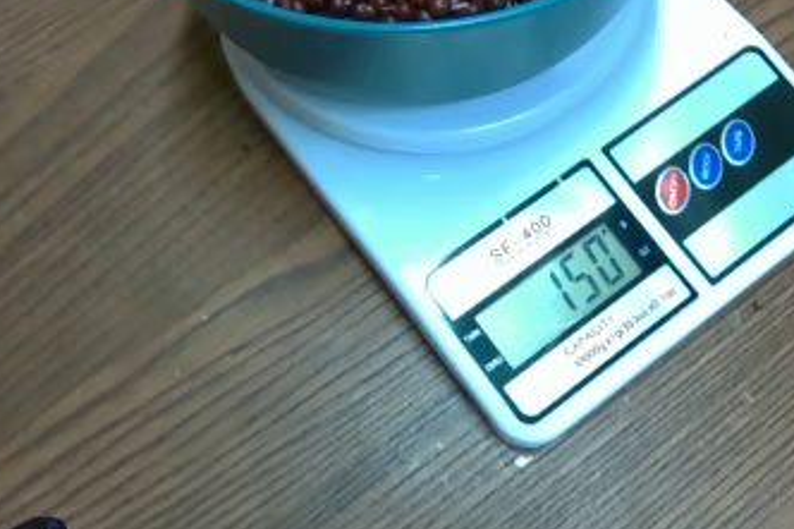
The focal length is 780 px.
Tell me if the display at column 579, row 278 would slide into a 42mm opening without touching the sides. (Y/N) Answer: Y.
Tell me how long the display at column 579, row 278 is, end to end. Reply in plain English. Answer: I'd guess 51mm.
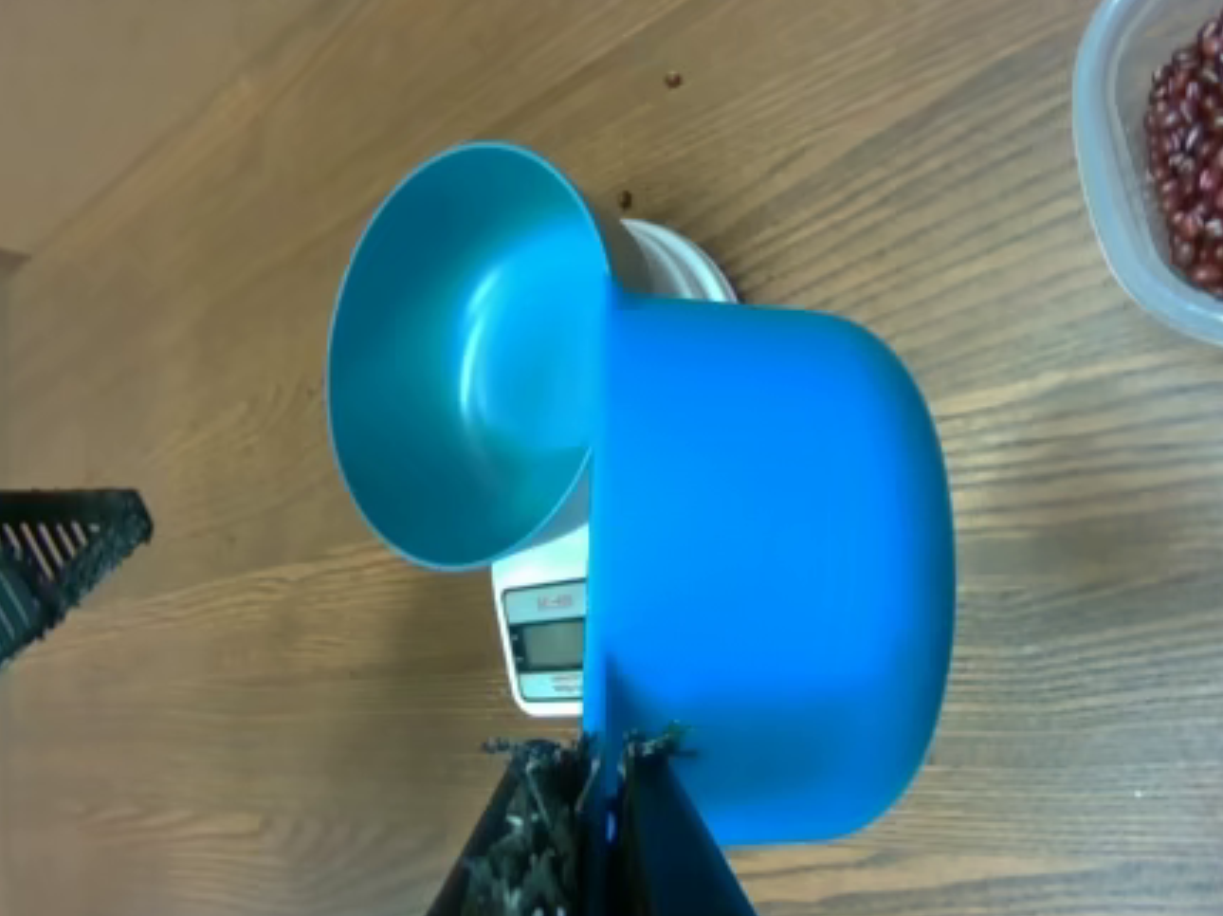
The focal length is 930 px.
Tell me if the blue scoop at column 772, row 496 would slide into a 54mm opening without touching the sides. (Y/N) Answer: Y.
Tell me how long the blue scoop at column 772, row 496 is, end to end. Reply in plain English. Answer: I'd guess 66mm.
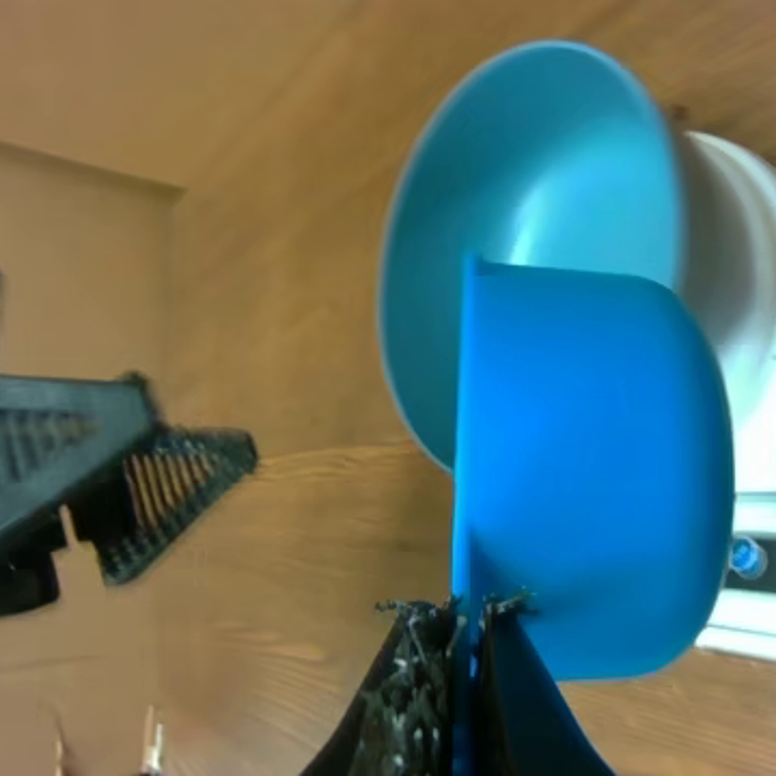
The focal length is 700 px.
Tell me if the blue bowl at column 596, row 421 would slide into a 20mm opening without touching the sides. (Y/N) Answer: N.
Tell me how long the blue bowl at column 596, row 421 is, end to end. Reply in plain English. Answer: I'd guess 66mm.
